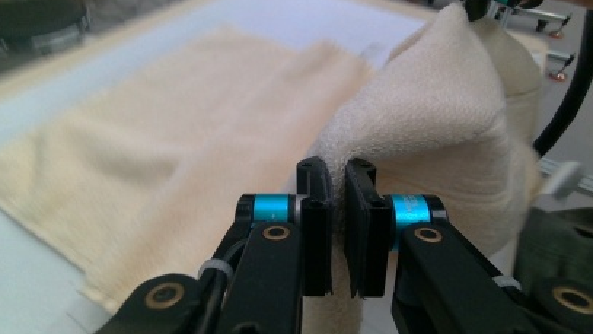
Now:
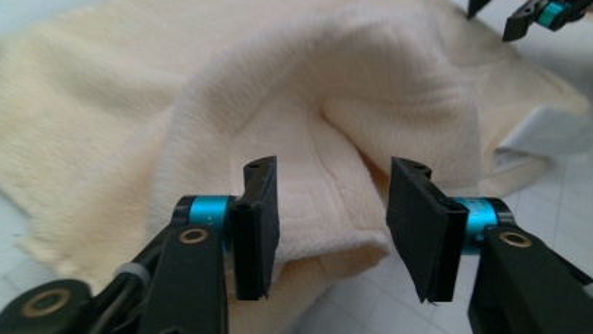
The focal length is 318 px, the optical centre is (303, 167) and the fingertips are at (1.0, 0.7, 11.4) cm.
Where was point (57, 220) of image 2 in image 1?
[102, 272]
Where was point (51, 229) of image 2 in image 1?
[98, 278]
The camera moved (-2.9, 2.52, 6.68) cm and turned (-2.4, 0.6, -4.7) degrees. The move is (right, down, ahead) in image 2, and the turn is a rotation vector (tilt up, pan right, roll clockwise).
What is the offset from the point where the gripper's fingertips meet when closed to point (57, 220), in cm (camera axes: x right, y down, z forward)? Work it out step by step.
Match in image 1: (102, 272)
Lens distortion: small
Without the rotation = (102, 272) rotated by (2.4, -0.6, 4.7) degrees = (92, 241)
Disparity in x = 92 − 57 = 35 px
Pixels from centre = 92 − 303 = -211 px
Depth = (focal length × move right − pixels from centre × move ahead) ÷ disparity = (318 × (-2.9) − (-211) × 6.68) ÷ 35 = (-922.2 − (-1409.48)) ÷ 35 = 487.28 ÷ 35 = 13.9 cm
Right of the camera ≈ -10.9 cm
Down from the camera ≈ 2.4 cm
Offset = (right, down, depth) − fingertips = (-10.9, 2.4, 13.9) − (1.0, 0.7, 11.4) = (-11.9, 1.7, 2.5) cm
Between the fingers? no
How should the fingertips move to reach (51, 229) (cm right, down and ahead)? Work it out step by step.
Match in image 1: (98, 278)
Lens distortion: small
Without the rotation = (98, 278) rotated by (2.4, -0.6, 4.7) degrees = (88, 247)
Disparity in x = 88 − 51 = 37 px
Pixels from centre = 88 − 303 = -215 px
Depth = (focal length × move right − pixels from centre × move ahead) ÷ disparity = (318 × (-2.9) − (-215) × 6.68) ÷ 37 = (-922.2 − (-1436.2)) ÷ 37 = 514 ÷ 37 = 13.9 cm
Right of the camera = (x − centre x) × depth ÷ focal length = (51 − 303) × 13.9 ÷ 318 = -11.0 cm
Down from the camera = (y − centre y) × depth ÷ focal length = (229 − 167) × 13.9 ÷ 318 = 2.7 cm
Offset = (right, down, depth) − fingertips = (-11.0, 2.7, 13.9) − (1.0, 0.7, 11.4) = (-12.0, 2.0, 2.5) cm
Between the fingers? no
